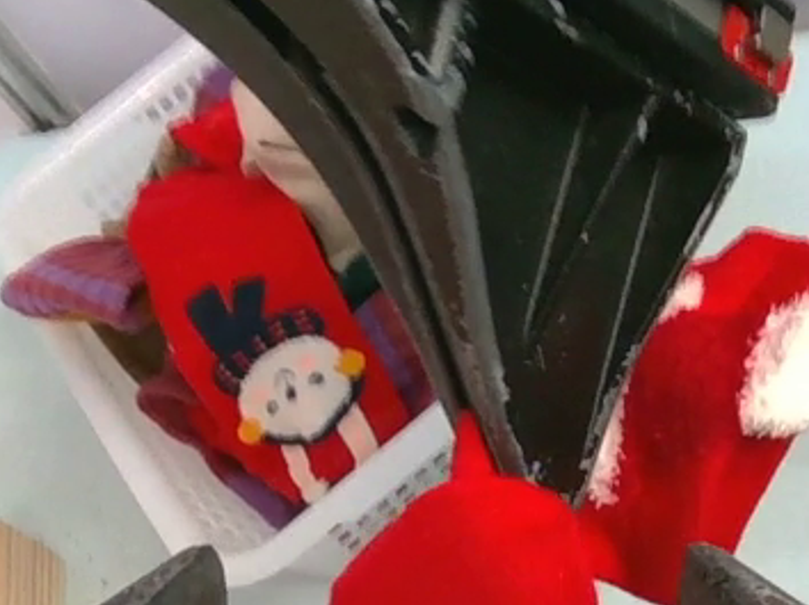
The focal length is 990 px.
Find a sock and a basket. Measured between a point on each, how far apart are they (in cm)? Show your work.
Sock: pixel (750, 352), depth ≈ 17.4 cm
Basket: pixel (69, 192), depth ≈ 57.6 cm
Offset across the image ≈ 31.2 cm
Depth offset = 57.6 - 17.4 = 40.2 cm
Distance = sqrt(offset across the image^2 + depth offset^2) = sqrt(31.2^2 + 40.2^2) = 50.9 cm
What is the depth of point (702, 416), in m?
0.178
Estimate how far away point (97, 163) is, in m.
0.580
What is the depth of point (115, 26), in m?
0.759
